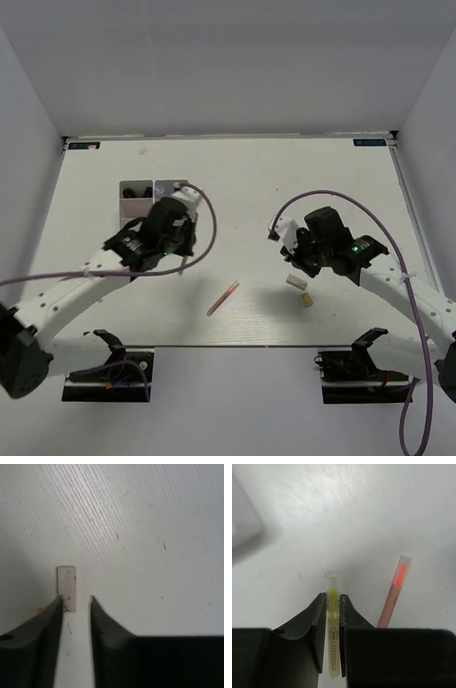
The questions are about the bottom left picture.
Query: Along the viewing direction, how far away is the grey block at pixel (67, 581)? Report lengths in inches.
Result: It's about 9.2 in away.
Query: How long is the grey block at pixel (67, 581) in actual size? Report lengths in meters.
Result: 0.053 m or so.
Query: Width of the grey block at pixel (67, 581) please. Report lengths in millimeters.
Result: Approximately 21 mm.
